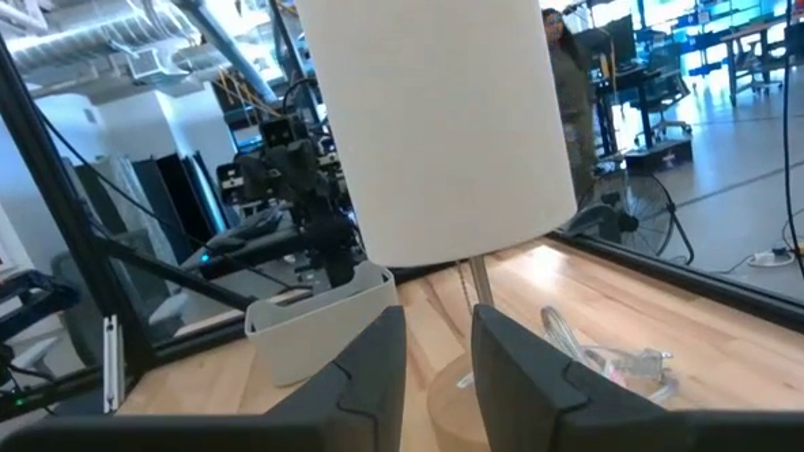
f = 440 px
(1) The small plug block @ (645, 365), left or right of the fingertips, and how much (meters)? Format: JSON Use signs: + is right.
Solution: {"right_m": 0.192}
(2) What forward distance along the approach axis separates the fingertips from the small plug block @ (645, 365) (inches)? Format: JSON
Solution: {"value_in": 8.2}
